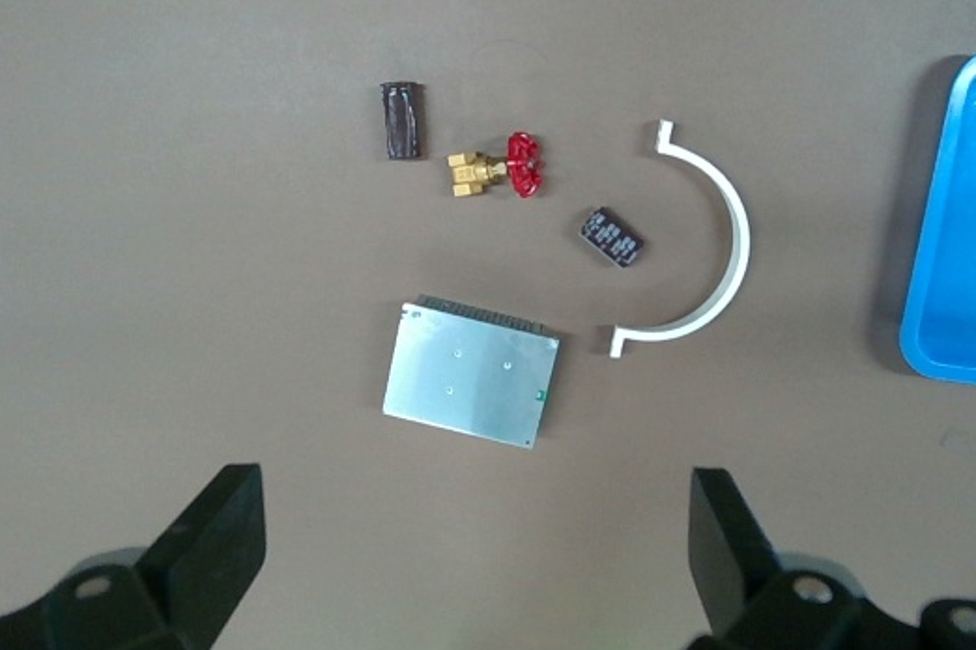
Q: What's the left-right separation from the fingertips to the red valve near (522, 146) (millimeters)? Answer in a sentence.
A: For the fingers to line up with the red valve near (522, 146), the hand should shift 10 mm right.
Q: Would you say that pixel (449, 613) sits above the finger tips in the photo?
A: No.
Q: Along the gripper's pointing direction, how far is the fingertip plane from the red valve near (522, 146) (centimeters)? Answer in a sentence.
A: Looking down the gripper's axis, the fingertips are behind the red valve near (522, 146) by 40.9 cm.
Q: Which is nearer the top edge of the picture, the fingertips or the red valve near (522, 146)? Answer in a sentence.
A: The red valve near (522, 146) is closer to the top edge than the fingertips.
